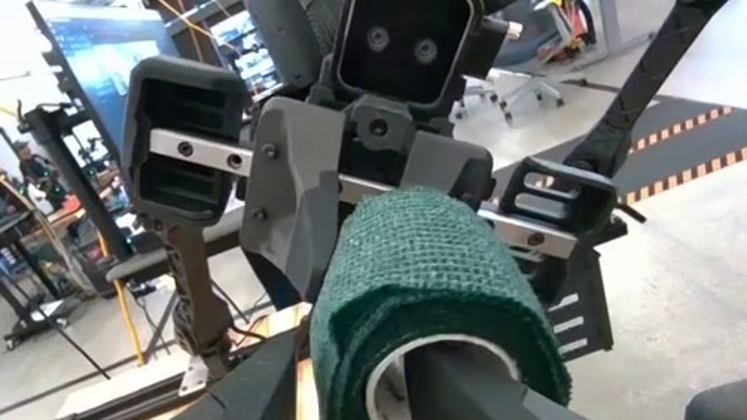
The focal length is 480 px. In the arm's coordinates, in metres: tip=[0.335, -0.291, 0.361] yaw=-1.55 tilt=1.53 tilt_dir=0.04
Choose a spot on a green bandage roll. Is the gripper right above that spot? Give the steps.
Green bandage roll: at (435, 335)
Where the gripper would land: (355, 356)
Offset right in the picture ≈ 0.018 m
Offset up in the picture ≈ -0.014 m (measured parallel to the ground, though from here the point appears above the landing spot)
Picture right, in the arm's axes = (cos(yaw), sin(yaw)) = (cos(-1.55), sin(-1.55)) = (0.021, -1.000)
Picture up, in the arm's axes = (-sin(yaw), cos(yaw)) = (1.000, 0.021)
Move = offset right × picture right + offset up × picture up = 0.018 × (0.021, -1.000) + (-0.014) × (1.000, 0.021) = (-0.014, -0.018) m
New position = tip + move = (0.335, -0.291) + (-0.014, -0.018) = (0.321, -0.309) m
Distance to move = √((-0.014)² + (-0.018)²) = 0.023 m
Lined up (within 0.02 m)? 0.023 ≥ 0.02, so no
